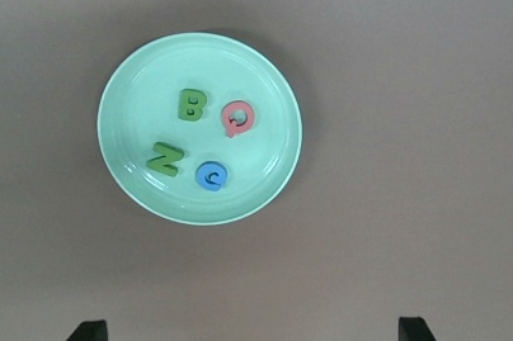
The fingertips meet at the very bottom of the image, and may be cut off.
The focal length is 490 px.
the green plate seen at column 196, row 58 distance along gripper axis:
32.6 centimetres
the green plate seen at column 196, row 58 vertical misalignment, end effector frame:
up by 11.0 centimetres
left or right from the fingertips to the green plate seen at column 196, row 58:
left
